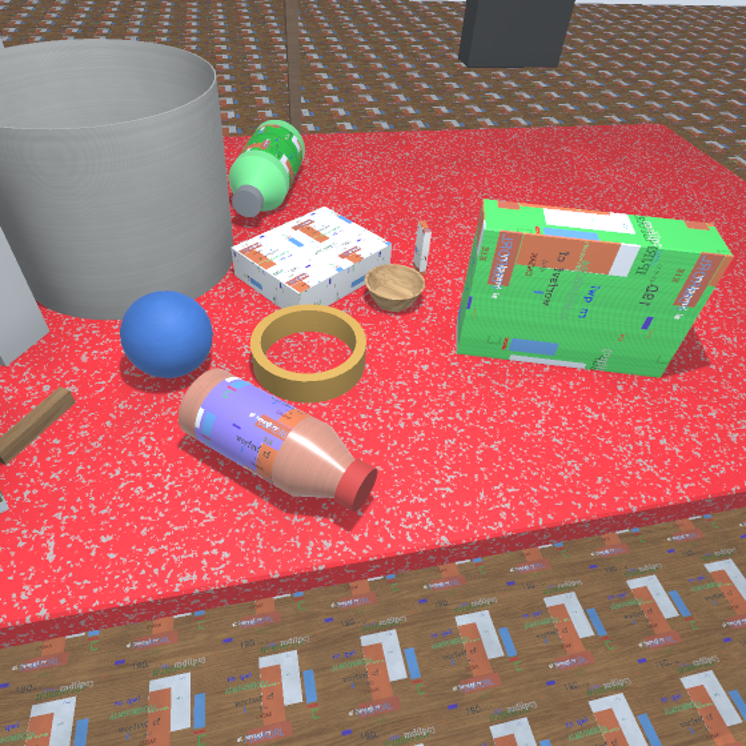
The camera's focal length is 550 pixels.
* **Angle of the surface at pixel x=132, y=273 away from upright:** 2 deg
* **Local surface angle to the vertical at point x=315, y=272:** 90 deg
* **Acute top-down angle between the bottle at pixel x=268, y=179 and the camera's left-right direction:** 84 deg
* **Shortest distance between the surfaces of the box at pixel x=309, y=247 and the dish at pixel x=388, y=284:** 0.007 meters
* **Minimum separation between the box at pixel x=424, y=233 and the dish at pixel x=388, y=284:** 0.021 meters
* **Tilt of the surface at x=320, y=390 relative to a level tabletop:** 90 deg
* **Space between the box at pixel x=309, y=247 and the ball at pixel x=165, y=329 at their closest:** 0.076 meters
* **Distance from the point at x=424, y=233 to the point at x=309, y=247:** 0.109 meters
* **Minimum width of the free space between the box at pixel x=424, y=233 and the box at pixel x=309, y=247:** 0.027 meters
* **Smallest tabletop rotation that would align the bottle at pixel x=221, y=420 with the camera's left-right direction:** 31 deg
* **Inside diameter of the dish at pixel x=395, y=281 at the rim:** 0.052 meters
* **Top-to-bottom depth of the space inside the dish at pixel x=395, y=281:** 0.016 meters
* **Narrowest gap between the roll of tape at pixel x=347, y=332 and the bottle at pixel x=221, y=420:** 0.023 meters
